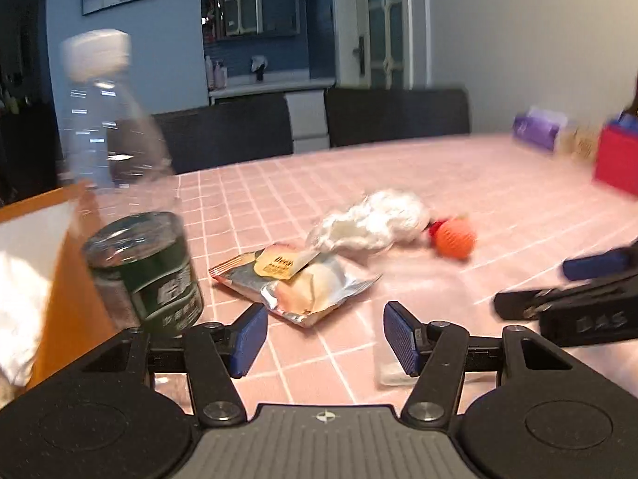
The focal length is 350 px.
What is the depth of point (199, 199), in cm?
51.7
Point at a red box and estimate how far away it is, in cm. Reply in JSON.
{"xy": [624, 154], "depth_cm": 48.0}
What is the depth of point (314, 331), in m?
0.267
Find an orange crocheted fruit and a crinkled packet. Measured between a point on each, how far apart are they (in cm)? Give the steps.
Orange crocheted fruit: at (453, 238), depth ≈ 33.2 cm
Crinkled packet: at (322, 280), depth ≈ 28.9 cm
Gap across the image ≈ 13.4 cm
Depth gap = 33.2 - 28.9 = 4.3 cm
Straight-line distance = sqrt(gap across the image^2 + depth gap^2) = sqrt(13.4^2 + 4.3^2) = 14.1 cm
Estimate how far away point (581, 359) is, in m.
0.213
